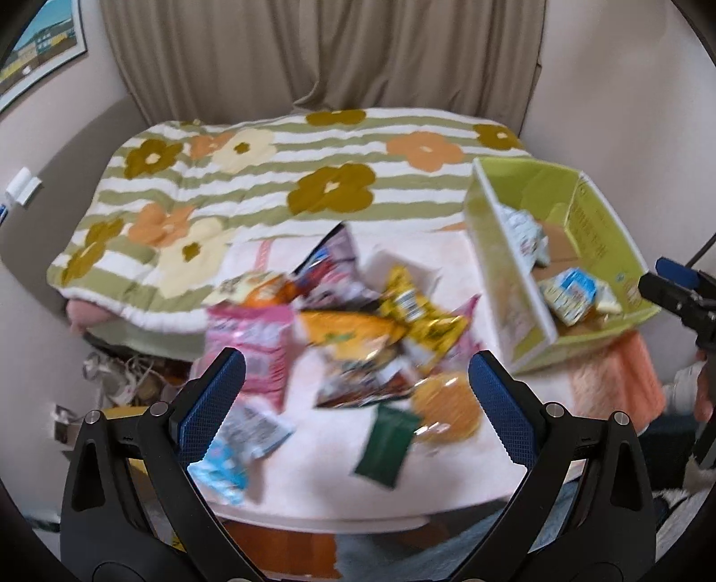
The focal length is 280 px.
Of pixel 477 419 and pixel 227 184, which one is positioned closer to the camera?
pixel 477 419

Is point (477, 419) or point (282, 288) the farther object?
point (282, 288)

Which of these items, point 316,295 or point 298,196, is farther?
point 298,196

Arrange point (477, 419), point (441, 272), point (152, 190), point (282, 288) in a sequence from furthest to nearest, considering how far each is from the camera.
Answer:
point (152, 190)
point (441, 272)
point (282, 288)
point (477, 419)

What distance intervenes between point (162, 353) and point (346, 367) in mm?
809

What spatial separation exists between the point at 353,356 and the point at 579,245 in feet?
1.567

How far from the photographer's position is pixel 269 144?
38.74 inches

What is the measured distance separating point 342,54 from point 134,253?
1.213 m

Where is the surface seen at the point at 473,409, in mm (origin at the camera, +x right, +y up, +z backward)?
(131, -152, -261)

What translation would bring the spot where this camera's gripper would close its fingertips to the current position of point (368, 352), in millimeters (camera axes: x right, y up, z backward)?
(11, -43, -132)

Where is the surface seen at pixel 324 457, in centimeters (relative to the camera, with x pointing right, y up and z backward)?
(-3.8, -21.4, -26.6)

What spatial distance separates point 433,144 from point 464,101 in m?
0.580

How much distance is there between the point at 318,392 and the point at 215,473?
156 mm

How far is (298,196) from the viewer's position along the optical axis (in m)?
0.796

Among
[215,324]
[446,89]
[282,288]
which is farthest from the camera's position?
[446,89]

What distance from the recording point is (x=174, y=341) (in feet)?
2.051

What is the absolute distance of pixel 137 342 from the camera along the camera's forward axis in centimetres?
67.7

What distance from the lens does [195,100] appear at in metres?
1.151

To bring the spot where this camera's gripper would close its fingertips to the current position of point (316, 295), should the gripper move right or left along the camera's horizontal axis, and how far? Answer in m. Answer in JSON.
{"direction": "left", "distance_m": 0.048}

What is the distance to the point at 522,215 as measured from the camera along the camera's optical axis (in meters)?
0.364

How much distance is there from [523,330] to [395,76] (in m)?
1.339

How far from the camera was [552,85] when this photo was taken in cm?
81.9

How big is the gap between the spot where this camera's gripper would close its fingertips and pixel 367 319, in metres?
0.155

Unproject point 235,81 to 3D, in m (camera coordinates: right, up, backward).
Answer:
(-0.650, 1.028, -1.089)

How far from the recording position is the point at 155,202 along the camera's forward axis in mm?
764

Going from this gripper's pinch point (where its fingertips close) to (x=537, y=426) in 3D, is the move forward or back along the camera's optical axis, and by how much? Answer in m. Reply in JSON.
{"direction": "back", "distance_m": 0.073}

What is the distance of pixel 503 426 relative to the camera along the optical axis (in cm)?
7.4
